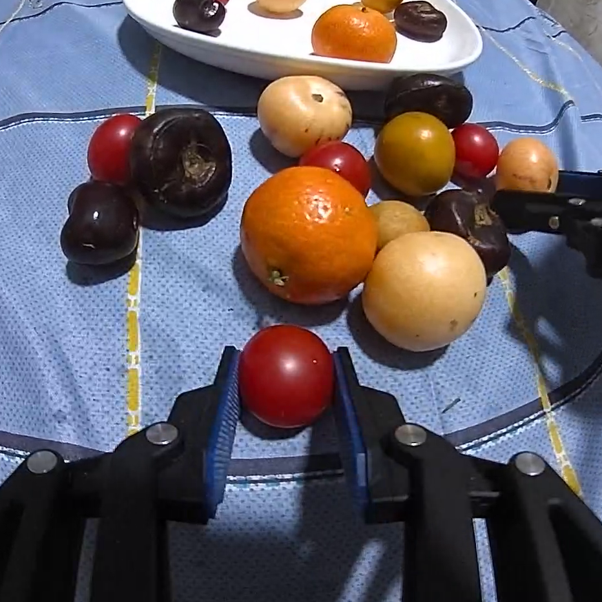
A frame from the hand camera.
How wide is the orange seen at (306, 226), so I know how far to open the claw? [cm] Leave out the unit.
4.2

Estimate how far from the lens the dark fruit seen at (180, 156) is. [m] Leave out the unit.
0.139

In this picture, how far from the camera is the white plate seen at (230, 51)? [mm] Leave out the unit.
166

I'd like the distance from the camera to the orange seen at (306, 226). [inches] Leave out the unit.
4.5

